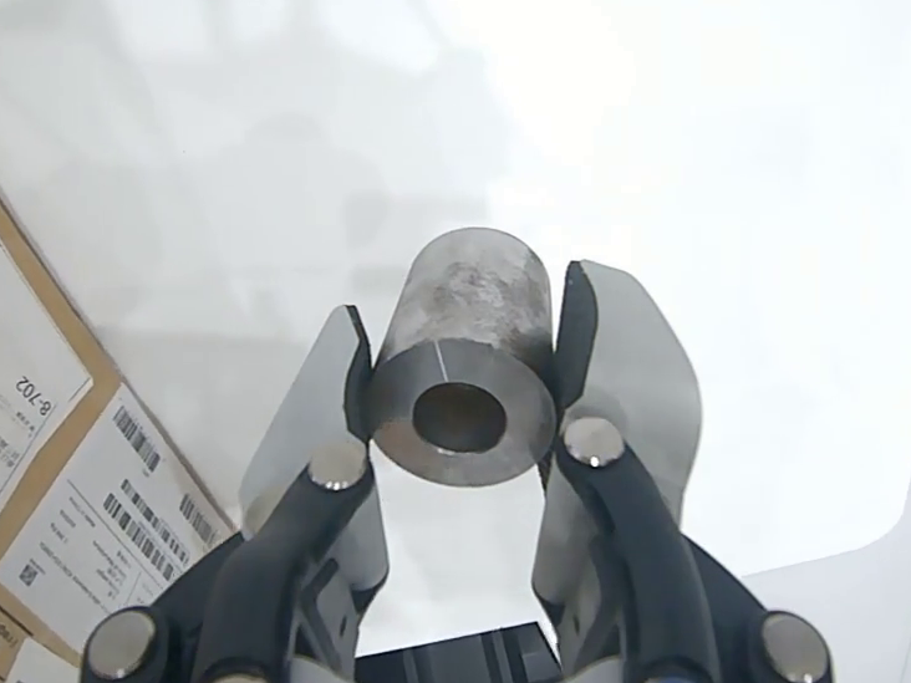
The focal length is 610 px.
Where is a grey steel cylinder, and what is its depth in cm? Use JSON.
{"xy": [459, 387], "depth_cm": 11.2}
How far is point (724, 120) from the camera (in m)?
0.215
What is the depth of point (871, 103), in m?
0.213
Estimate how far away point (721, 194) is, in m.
0.230
